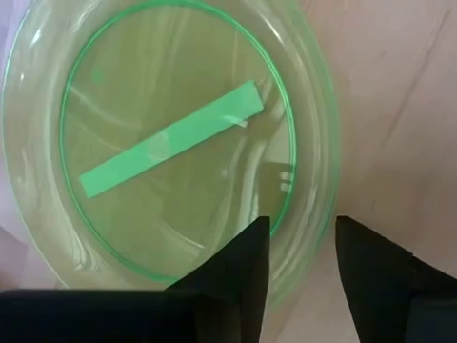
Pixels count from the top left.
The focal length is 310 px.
The green strip @ (171,138) measures 13 millimetres across.
From the viewpoint of this photo, the green strip @ (171,138) is 137 millimetres away.
